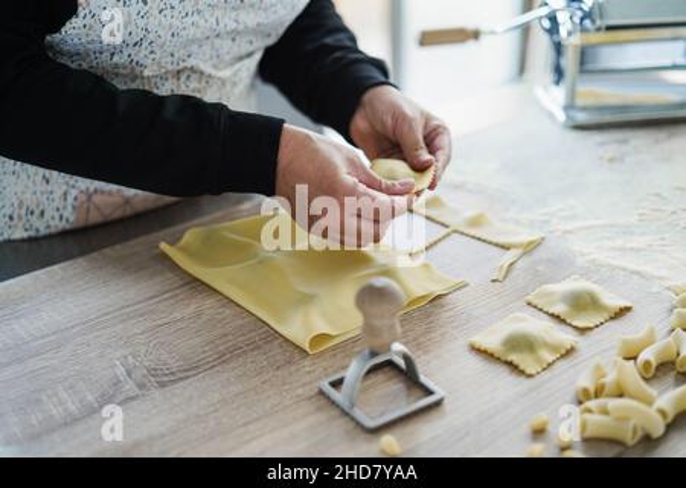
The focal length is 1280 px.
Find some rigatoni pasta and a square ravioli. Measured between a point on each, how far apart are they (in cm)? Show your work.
Rigatoni pasta: at (609, 429), depth: about 80.6 cm
Square ravioli: at (523, 342), depth: about 89.2 cm
Difference across the image: about 6.4 cm
Depth difference = 89.2 - 80.6 = 8.6 cm
Straight-line distance = sqrt(difference across the image^2 + depth difference^2) = sqrt(6.4^2 + 8.6^2) = 10.7 cm
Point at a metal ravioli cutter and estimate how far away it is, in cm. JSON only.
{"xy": [380, 356], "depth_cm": 84.7}
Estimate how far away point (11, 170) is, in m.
1.07
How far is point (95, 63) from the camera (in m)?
1.03
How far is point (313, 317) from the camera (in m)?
0.93
